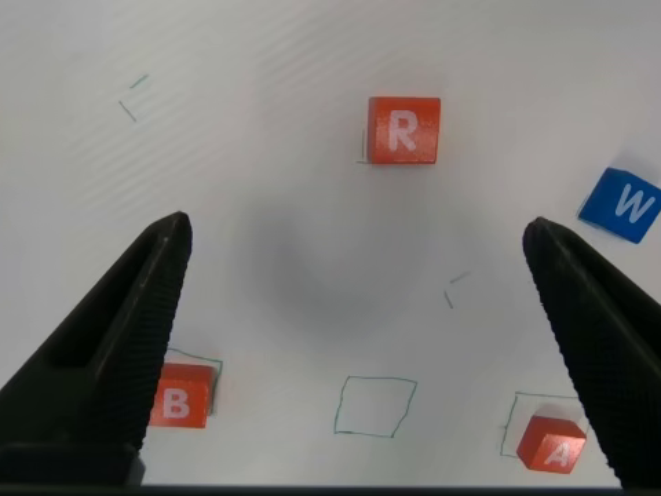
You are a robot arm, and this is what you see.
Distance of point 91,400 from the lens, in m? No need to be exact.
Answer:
0.07 m
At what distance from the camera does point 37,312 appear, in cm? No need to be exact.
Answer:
22 cm
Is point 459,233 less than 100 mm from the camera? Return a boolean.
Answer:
False
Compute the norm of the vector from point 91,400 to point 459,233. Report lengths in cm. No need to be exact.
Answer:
20 cm
